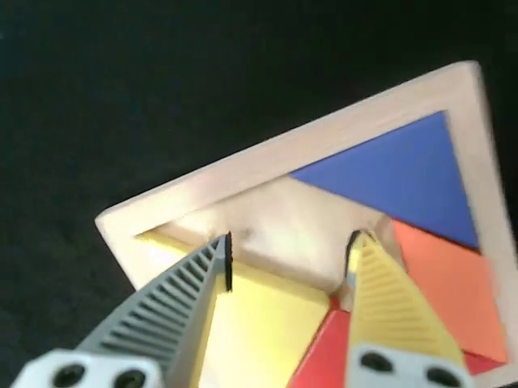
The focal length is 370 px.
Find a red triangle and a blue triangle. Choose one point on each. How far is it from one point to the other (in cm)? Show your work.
Red triangle: pixel (320, 364), depth ≈ 14.5 cm
Blue triangle: pixel (405, 174), depth ≈ 12.4 cm
Difference in the image plane ≈ 7.8 cm
Depth difference = 14.5 - 12.4 = 2.1 cm
Straight-line distance = sqrt(difference in the image plane^2 + depth difference^2) = sqrt(7.8^2 + 2.1^2) = 8.1 cm
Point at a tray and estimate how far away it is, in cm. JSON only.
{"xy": [283, 149], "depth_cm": 12.2}
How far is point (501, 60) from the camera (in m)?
0.113
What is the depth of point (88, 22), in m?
0.109
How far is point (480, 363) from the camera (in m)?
0.145
